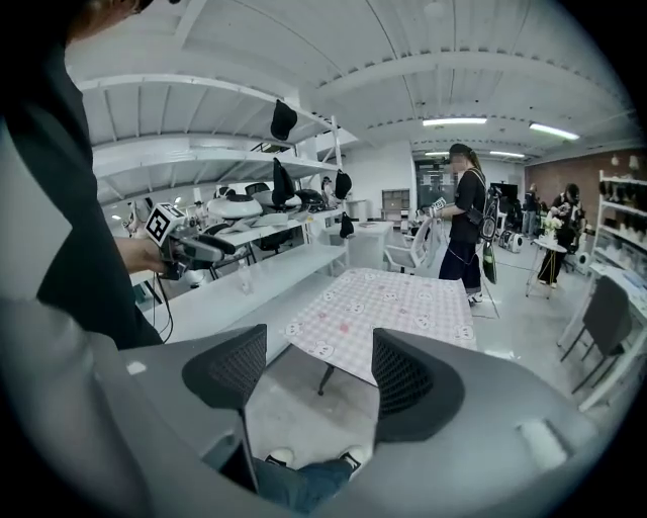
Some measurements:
Which of these is closer to the viewer: the cloth at column 389, row 309 or the surface at column 364, row 156? Answer in a sentence.

Pretty sure it's the cloth at column 389, row 309.

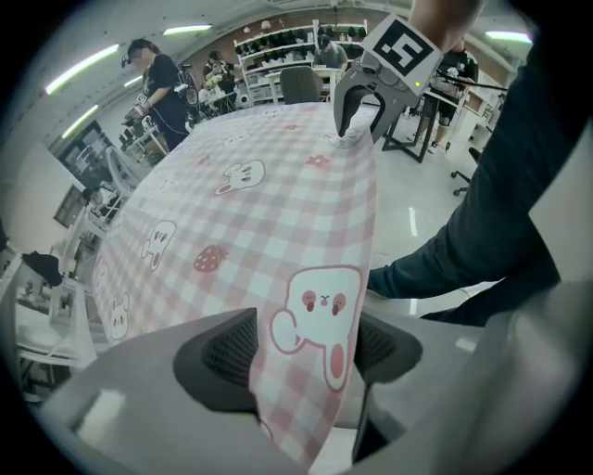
Which of these is closer to the viewer: the surface at column 271, row 196 or the printed bear at column 315, row 320? Answer in a sentence.

Pretty sure it's the printed bear at column 315, row 320.

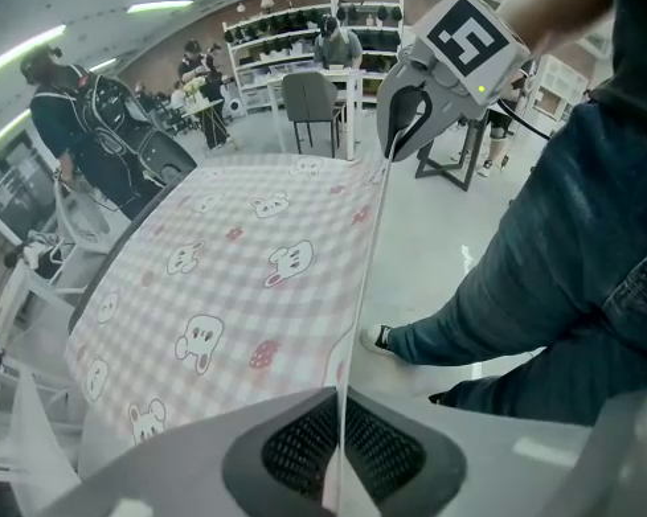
Which of these is closer to the viewer: the cloth at column 237, row 278 or the surface at column 442, row 393? Answer in a sentence.

Pretty sure it's the cloth at column 237, row 278.

